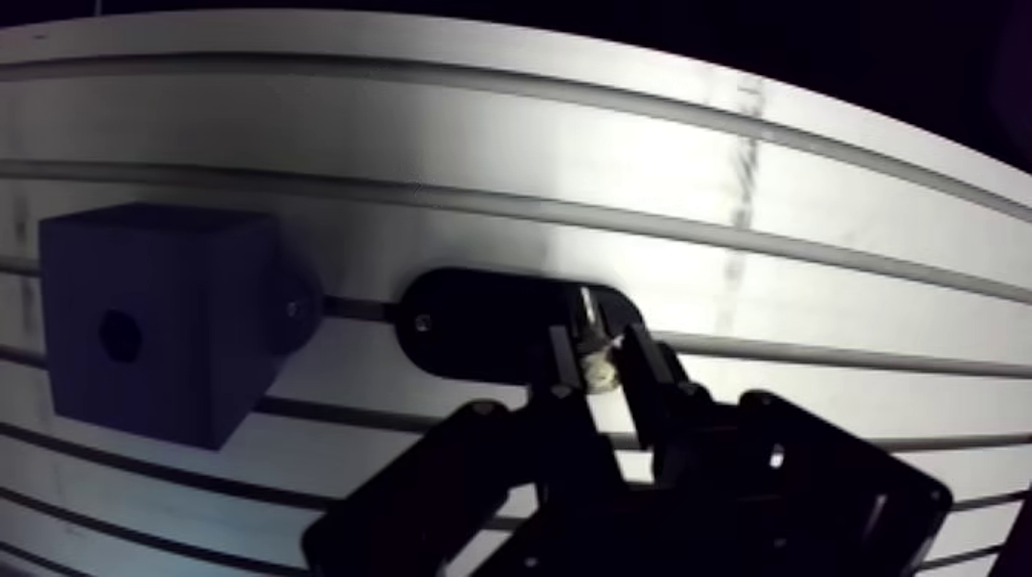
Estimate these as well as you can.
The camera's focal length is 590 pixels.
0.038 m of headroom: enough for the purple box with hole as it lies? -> No
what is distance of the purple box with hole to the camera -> About 0.170 m
